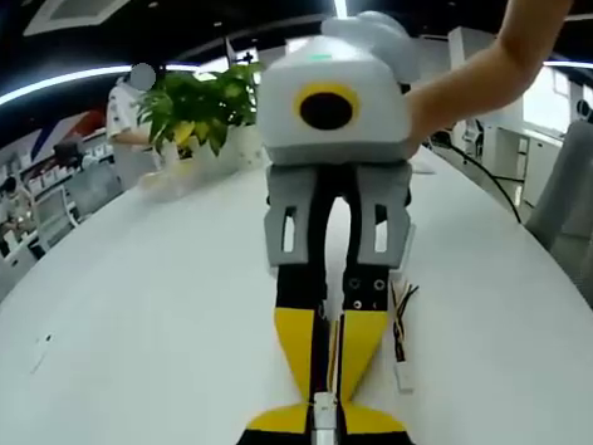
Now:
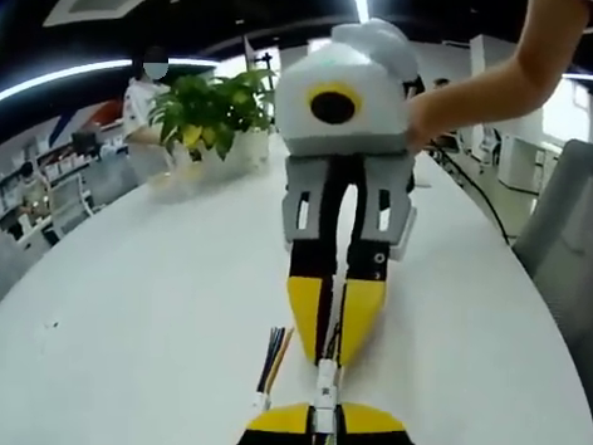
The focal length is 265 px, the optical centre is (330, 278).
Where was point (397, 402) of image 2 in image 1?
[461, 384]
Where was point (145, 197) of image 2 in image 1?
[133, 201]
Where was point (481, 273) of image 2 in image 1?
[504, 252]
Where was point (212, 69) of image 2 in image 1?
[191, 74]
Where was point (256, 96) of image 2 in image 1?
[249, 89]
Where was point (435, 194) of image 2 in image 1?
[438, 180]
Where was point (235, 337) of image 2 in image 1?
[266, 335]
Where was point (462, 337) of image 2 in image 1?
[504, 313]
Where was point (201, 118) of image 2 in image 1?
[193, 114]
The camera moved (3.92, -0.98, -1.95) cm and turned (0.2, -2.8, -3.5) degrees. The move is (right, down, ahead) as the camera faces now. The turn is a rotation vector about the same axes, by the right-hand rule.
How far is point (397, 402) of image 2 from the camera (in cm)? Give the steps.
Same point in image 1: (461, 384)
Lens distortion: too large to triangulate
Depth ≈ 15.2 cm
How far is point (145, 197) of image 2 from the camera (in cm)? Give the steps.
Same point in image 1: (133, 201)
Lens distortion: too large to triangulate
Depth ≈ 69.4 cm
